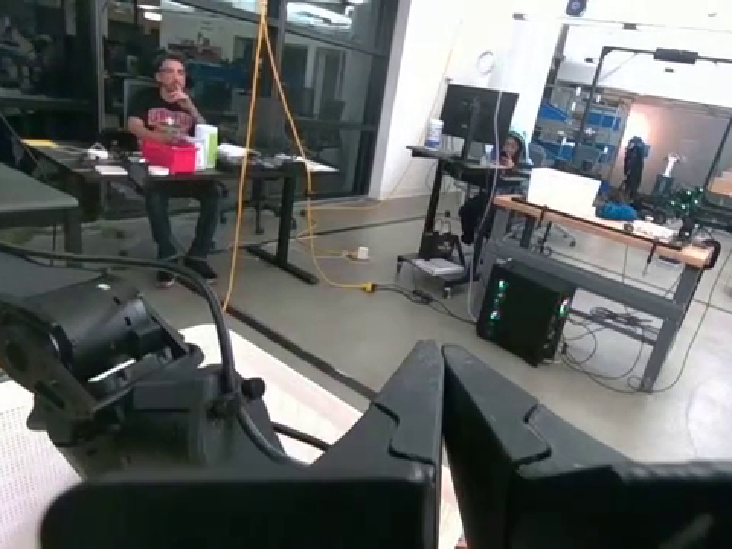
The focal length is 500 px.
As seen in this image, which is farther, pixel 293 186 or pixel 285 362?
pixel 293 186

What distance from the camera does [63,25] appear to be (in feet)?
10.734

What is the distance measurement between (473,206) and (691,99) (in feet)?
6.583

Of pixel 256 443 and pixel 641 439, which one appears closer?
pixel 256 443

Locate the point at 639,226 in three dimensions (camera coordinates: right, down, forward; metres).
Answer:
(1.570, -0.275, 2.722)

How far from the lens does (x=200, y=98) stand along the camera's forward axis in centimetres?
377.7

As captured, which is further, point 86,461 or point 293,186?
point 293,186

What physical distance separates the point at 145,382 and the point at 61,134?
12.332 ft

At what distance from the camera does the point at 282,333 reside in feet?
8.845

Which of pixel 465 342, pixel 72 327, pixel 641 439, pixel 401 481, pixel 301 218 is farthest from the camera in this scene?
pixel 301 218

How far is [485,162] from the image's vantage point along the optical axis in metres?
3.194

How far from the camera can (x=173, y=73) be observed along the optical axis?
305.1cm

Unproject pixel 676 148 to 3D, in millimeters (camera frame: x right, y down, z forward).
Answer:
(2506, -1015, 3804)

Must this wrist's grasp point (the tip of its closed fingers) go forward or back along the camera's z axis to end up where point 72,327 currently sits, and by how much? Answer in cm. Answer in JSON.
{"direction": "forward", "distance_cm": 17.9}

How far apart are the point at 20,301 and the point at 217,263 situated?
3.181m

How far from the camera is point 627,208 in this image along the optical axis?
2.886 m

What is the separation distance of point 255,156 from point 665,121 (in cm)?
325.3

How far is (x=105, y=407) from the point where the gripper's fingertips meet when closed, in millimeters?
241

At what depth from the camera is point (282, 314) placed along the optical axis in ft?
9.513

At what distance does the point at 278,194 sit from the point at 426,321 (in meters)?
1.612

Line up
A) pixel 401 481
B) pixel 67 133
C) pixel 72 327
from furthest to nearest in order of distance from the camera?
pixel 67 133 > pixel 72 327 > pixel 401 481

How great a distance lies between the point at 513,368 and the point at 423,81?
339.0 cm

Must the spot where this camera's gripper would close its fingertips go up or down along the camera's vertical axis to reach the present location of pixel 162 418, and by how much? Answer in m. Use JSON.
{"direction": "down", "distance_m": 0.060}

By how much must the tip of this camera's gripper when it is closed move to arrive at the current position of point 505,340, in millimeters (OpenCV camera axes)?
(817, 377, 2790)

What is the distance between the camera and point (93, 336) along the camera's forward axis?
11.55 inches

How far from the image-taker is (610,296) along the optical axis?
2739 mm

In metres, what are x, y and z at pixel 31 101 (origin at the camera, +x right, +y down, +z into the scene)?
(-2.128, -1.103, 3.281)
